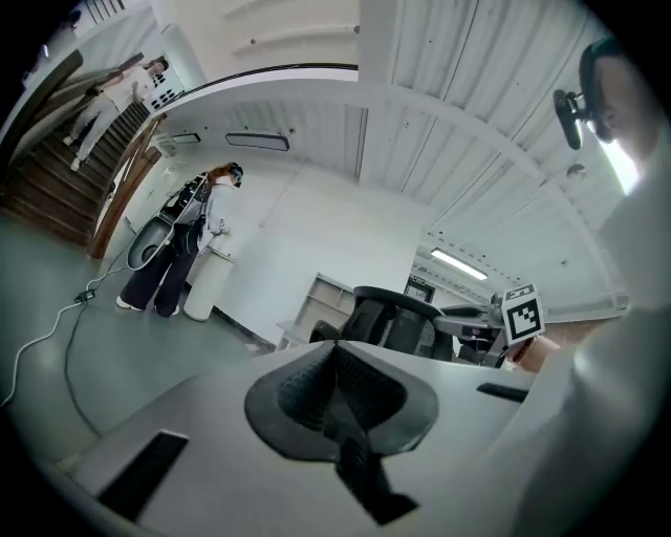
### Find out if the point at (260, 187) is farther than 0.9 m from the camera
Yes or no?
Yes.

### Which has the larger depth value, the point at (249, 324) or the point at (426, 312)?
The point at (249, 324).

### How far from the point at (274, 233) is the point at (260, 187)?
0.89 m.

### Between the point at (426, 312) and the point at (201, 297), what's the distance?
1.86 m.

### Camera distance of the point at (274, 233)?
1.94 m.

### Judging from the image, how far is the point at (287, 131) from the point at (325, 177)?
0.88 m.

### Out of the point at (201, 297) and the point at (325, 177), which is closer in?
The point at (201, 297).

